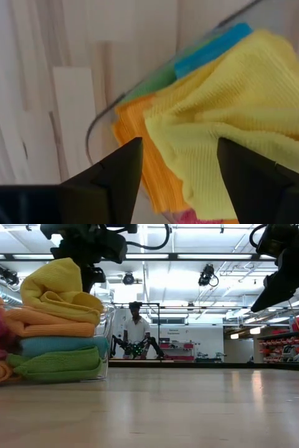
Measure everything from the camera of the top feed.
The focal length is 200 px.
How far away from the fingertips is the yellow towel seen at [258, 124]?
A) 2.1 centimetres
B) 7.8 centimetres
C) 14.9 centimetres
D) 4.1 centimetres
D
